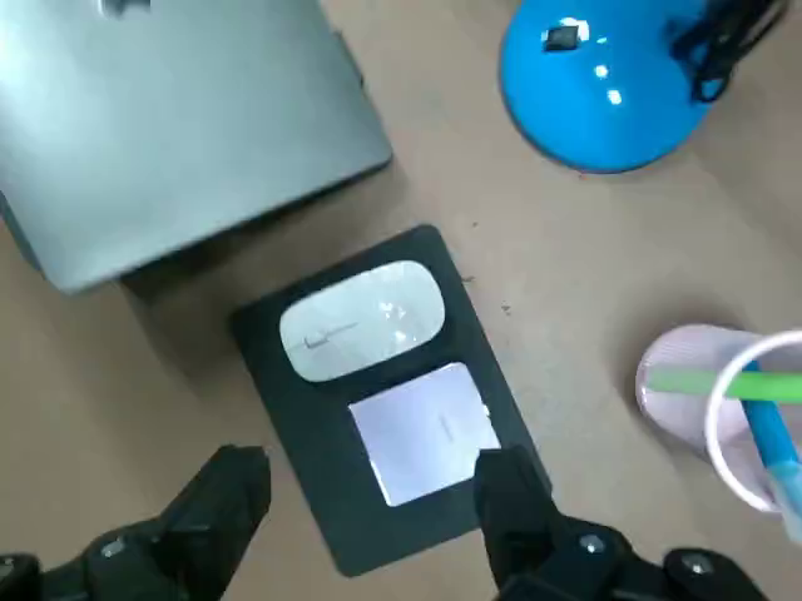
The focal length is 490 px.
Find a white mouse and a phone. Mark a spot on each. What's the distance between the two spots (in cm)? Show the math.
White mouse: at (365, 336), depth ≈ 30.9 cm
Phone: at (422, 430), depth ≈ 33.2 cm
Offset in the image plane ≈ 7.6 cm
Depth offset = 33.2 − 30.9 = 2.3 cm
Straight-line distance = √(offset in the image plane² + depth offset²) = √(7.6² + 2.3²) = 7.9 cm
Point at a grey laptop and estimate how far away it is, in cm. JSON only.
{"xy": [177, 113], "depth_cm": 27.9}
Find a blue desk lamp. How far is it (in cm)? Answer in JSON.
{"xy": [600, 75], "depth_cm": 30.8}
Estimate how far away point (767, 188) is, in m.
0.310
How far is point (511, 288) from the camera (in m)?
0.325
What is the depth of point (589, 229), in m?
0.320
